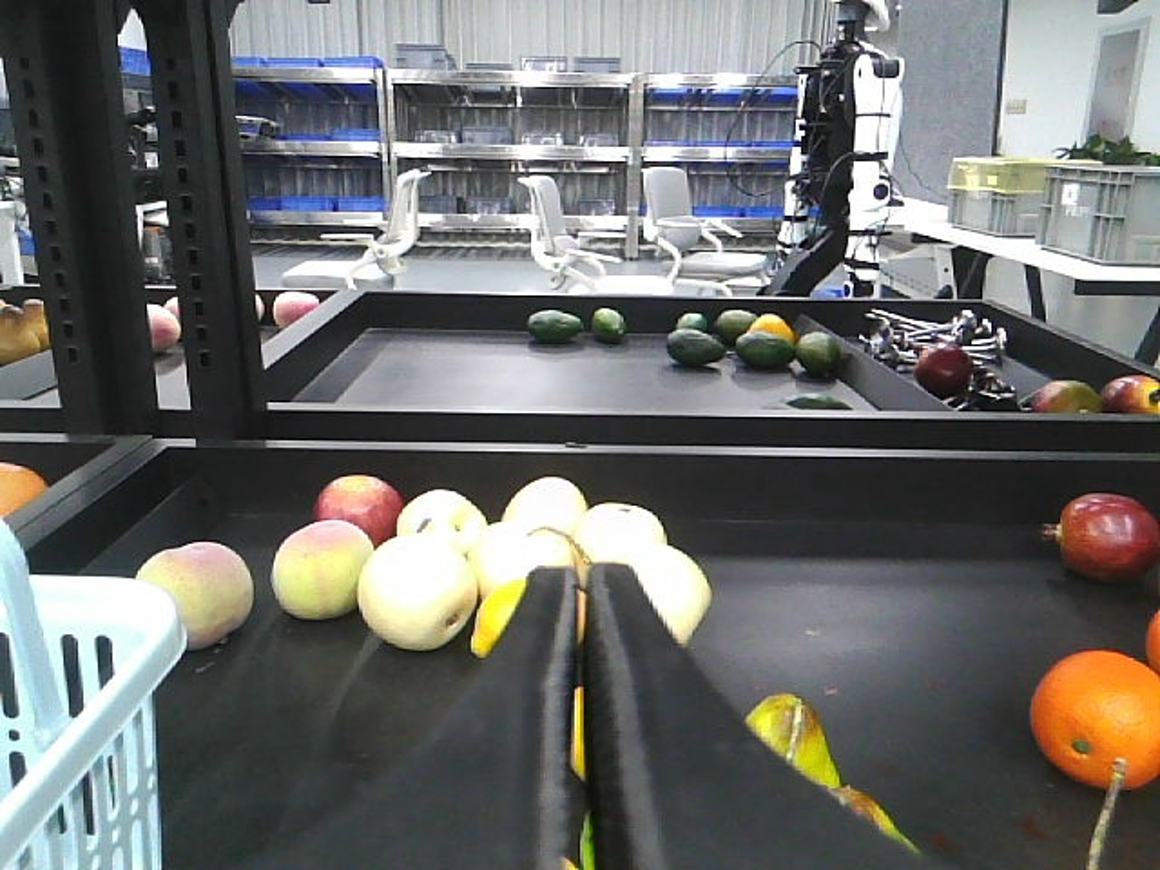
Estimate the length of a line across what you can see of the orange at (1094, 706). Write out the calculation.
True size ~ 7.5 cm
Edges: (1094, 651), (1094, 785)
Size in the image = 785 - 651 = 134 px
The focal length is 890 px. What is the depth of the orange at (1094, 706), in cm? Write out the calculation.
Distance from the camera = focal length * true size / size in the image = 890 * 7.5 / 134 = 49.8 cm
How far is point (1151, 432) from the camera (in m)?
0.945
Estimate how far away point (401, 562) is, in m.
0.632
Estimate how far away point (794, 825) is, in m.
0.063
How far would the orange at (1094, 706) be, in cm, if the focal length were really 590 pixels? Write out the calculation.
Distance from the camera = focal length * true size / size in the image = 590 * 7.5 / 134 = 33.0 cm
